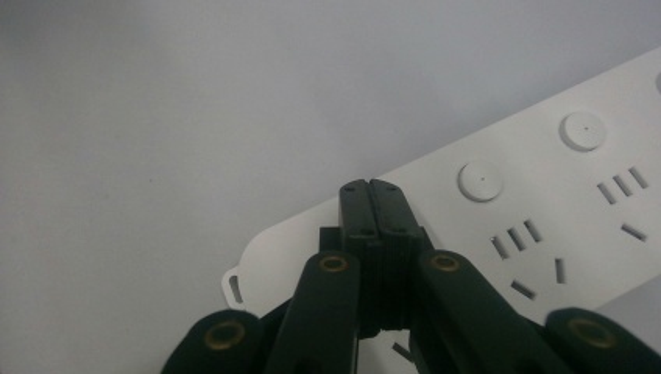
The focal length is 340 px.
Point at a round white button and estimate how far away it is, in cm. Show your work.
Location: (480, 181)
Endpoints: (459, 181), (501, 181)
Apparent span = 501 - 459 = 42 px
Physical span ≈ 1.5 cm
Distance = focal length * physical span / apparent span = 340 * 1.5 / 42 = 12.1 cm
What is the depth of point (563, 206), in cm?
11.6
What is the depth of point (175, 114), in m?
0.168
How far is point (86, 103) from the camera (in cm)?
17.1
